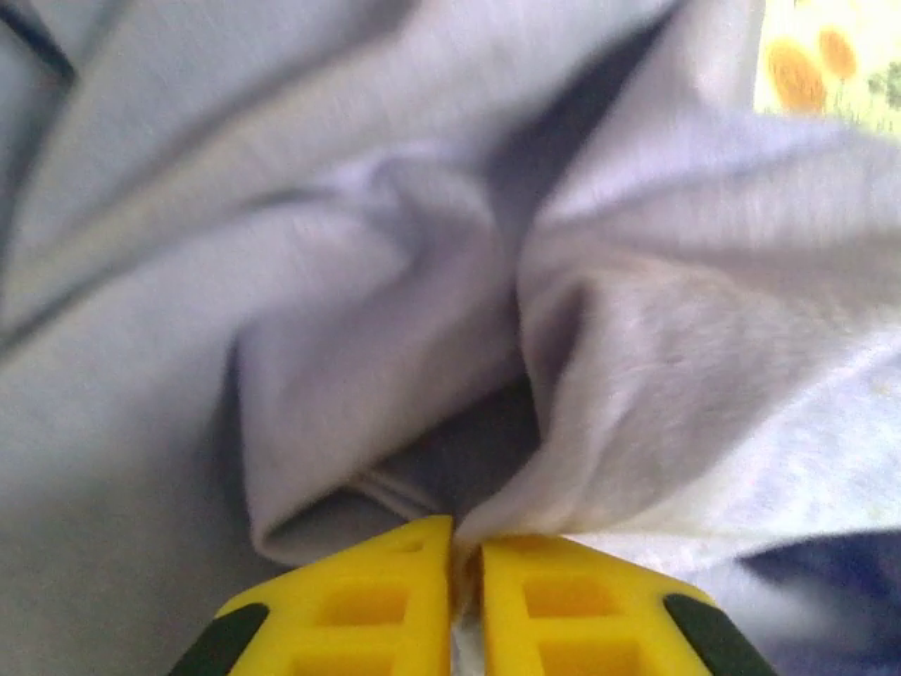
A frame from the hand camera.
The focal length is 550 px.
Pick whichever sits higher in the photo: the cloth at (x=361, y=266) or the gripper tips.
the cloth at (x=361, y=266)
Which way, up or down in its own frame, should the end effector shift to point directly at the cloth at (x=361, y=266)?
up
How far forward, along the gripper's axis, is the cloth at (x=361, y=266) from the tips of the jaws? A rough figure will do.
5 centimeters
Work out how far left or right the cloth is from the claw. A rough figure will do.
left by 2 centimeters
